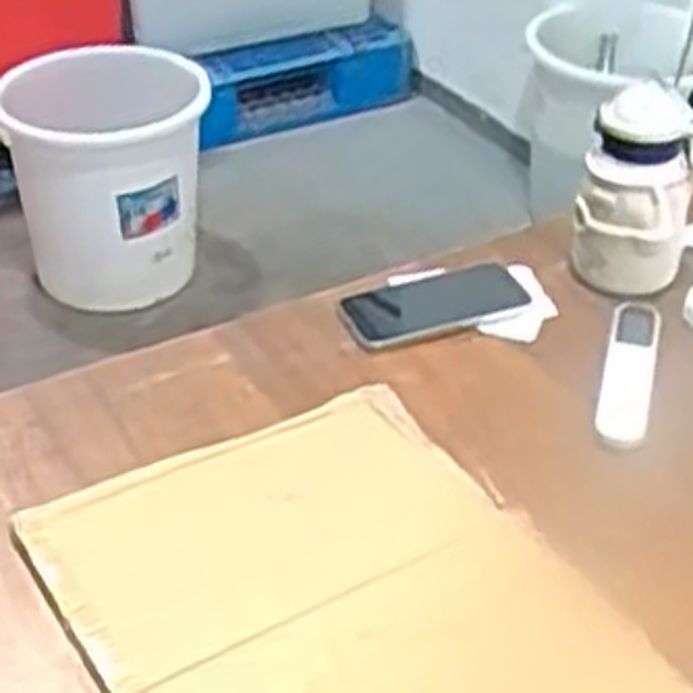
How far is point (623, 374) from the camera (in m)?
1.166
